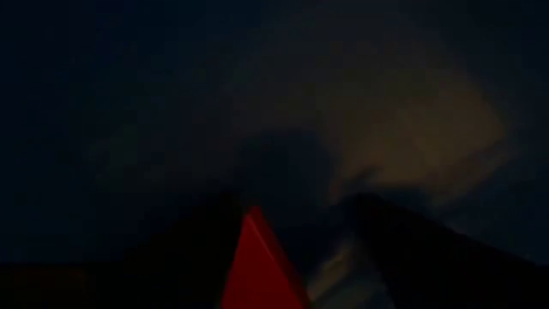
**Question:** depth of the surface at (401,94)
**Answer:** 0.101 m

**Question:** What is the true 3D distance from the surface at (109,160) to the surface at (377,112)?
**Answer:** 0.102 m

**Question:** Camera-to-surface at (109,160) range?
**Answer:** 0.104 m

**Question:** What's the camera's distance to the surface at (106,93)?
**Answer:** 0.102 m

